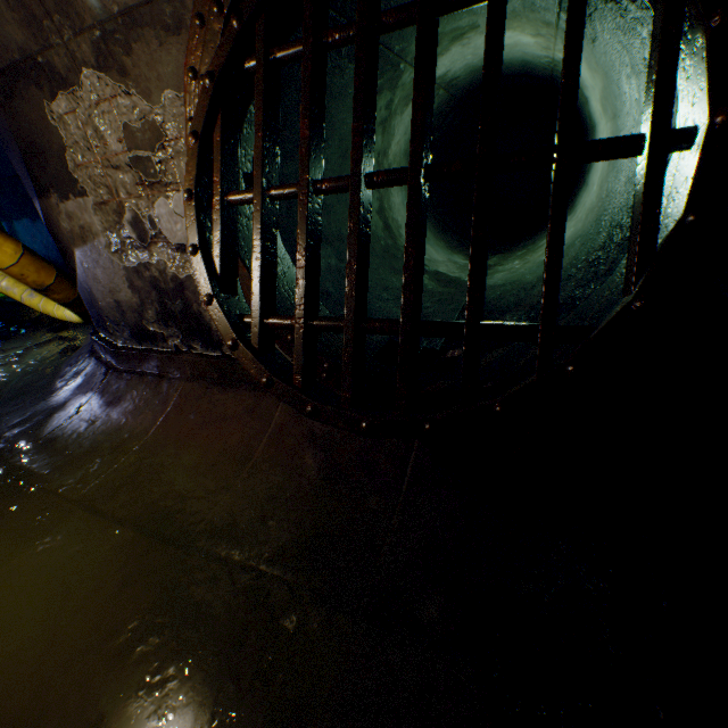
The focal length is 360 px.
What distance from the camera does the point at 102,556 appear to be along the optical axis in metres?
2.51

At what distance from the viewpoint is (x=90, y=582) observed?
7.68ft

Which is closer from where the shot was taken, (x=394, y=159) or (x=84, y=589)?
(x=84, y=589)

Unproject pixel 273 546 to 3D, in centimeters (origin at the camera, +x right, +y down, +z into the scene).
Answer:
(-56, 114, 227)

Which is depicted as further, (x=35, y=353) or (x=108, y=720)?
(x=35, y=353)

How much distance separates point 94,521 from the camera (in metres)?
2.81

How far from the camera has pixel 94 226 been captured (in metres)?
3.50

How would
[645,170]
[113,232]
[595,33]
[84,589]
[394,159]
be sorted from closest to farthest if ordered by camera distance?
[645,170] → [84,589] → [595,33] → [113,232] → [394,159]

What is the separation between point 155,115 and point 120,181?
0.76m

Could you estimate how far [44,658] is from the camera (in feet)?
6.46

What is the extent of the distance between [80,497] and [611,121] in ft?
19.2

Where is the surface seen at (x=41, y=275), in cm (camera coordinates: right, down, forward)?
(-407, -111, 459)

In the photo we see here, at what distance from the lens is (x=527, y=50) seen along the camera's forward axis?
440 cm

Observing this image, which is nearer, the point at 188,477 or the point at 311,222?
the point at 311,222

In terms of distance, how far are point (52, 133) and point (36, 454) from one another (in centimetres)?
290

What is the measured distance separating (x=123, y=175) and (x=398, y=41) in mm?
2718

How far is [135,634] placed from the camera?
2023mm

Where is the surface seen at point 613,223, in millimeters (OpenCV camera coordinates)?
(1902, -1070, 2773)

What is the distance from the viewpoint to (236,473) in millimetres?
2844

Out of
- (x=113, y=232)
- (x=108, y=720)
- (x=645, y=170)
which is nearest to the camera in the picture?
(x=645, y=170)

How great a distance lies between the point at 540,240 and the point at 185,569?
233 inches

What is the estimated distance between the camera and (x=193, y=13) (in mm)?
2035

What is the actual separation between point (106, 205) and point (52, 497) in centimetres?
261
